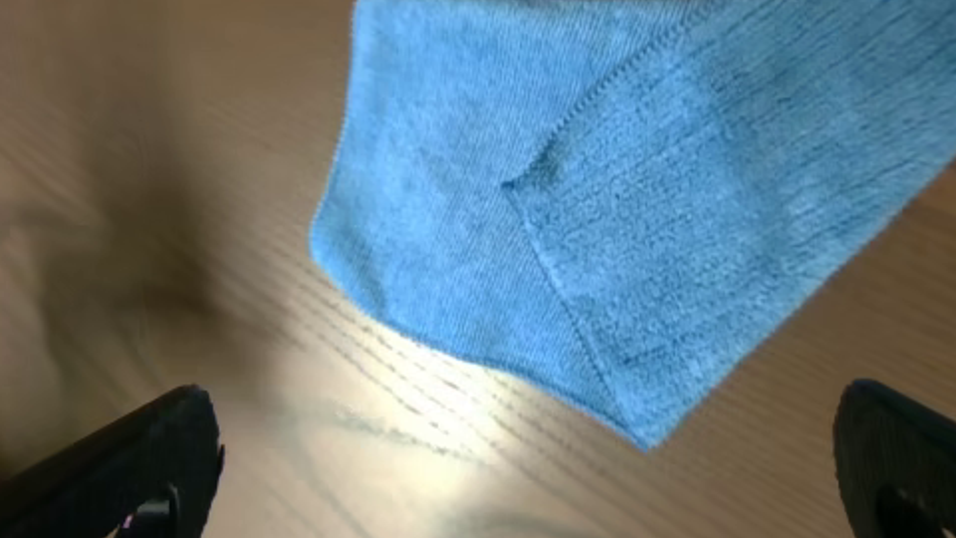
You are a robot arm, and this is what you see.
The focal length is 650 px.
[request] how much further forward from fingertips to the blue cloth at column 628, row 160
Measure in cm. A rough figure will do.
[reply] About 14 centimetres, forward only.
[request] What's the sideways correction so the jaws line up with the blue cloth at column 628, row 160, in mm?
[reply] 40 millimetres right, approximately.
